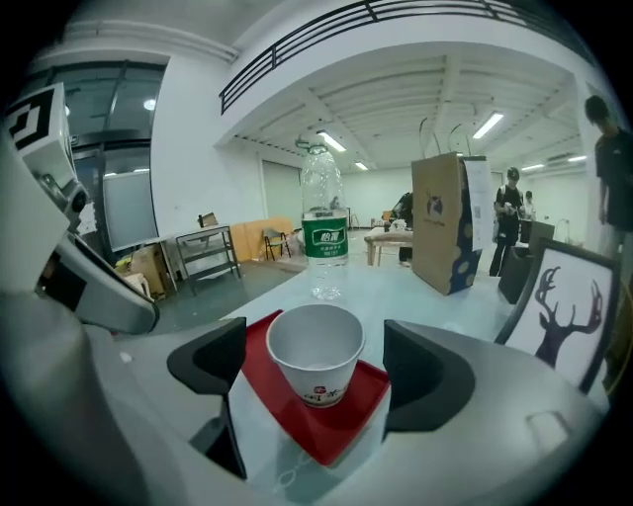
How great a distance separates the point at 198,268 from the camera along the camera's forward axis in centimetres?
208.7

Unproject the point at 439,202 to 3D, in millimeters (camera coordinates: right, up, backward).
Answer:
(234, 91, -228)

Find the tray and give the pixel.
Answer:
(332, 431)

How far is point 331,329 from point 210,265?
2.85m

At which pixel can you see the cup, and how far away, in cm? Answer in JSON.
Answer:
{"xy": [314, 345], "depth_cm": 13.9}

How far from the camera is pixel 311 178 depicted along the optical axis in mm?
253

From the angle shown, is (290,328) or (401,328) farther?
(290,328)

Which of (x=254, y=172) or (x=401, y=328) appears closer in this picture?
(x=401, y=328)

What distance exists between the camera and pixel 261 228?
10.859 ft

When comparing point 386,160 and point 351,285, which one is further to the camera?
point 386,160

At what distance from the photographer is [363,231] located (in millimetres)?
5028

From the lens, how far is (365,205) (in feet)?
15.90

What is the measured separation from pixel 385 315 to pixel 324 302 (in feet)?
0.37

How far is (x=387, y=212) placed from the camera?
459.6 centimetres

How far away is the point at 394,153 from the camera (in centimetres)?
366.7

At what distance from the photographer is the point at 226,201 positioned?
2.67 metres

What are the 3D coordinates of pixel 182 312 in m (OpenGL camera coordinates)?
(-1.407, -0.661, -1.200)

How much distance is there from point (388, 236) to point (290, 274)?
1.71m

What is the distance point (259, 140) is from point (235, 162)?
0.81 meters
